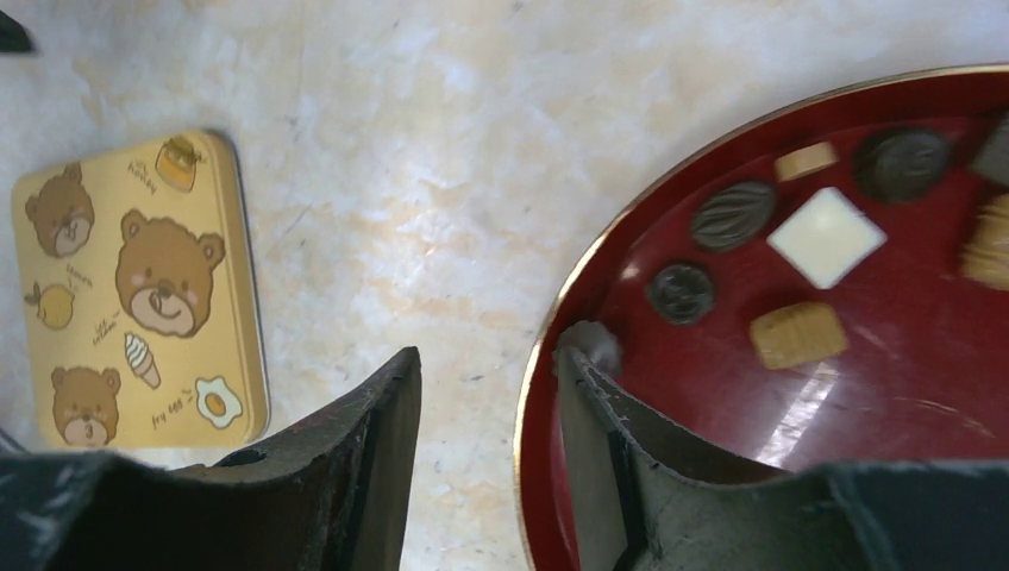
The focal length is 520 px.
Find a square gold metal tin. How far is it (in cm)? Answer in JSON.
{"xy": [135, 258], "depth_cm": 30.5}
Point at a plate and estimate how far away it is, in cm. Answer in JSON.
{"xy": [906, 399], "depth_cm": 19.6}
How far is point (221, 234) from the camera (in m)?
0.282
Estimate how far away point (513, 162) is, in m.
0.241
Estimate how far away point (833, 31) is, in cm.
19.8
